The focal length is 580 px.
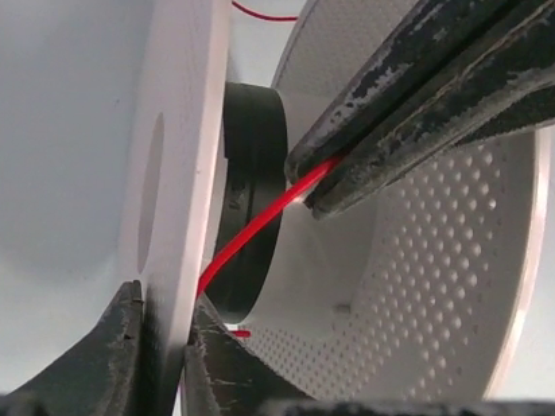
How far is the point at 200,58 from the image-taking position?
11.0 cm

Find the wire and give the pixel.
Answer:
[260, 222]

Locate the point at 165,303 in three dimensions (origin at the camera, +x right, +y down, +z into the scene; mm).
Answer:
(-21, 18, 107)

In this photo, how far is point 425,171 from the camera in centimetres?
16.2

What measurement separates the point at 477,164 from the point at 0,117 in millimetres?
222

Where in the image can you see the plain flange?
(189,100)

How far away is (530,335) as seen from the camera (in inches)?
14.40

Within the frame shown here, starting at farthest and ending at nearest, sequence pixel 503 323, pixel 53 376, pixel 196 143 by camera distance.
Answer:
pixel 503 323
pixel 196 143
pixel 53 376

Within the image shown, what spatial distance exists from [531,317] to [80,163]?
272 millimetres

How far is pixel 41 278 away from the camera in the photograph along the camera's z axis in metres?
0.275

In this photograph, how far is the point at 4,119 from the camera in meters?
0.269

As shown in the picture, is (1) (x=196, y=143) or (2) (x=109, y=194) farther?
(2) (x=109, y=194)

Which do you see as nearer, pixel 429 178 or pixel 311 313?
pixel 429 178

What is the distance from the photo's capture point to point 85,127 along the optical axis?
282 mm

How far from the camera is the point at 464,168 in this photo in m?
0.151

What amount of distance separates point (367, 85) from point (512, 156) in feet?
0.183

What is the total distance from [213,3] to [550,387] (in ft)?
1.130

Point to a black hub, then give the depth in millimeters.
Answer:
(255, 155), 178 millimeters

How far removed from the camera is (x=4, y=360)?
270 millimetres

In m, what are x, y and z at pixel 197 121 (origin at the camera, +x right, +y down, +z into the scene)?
(-0.015, -0.016, 0.105)
